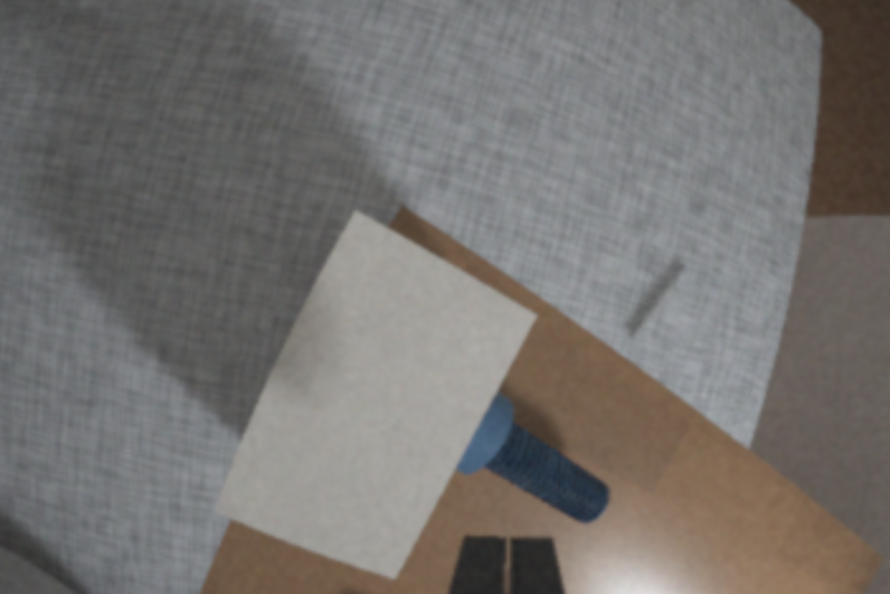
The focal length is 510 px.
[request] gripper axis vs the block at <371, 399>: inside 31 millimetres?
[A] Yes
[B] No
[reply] B
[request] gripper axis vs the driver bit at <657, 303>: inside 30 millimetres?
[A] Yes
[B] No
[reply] B
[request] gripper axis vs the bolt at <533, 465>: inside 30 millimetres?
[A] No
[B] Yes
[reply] B
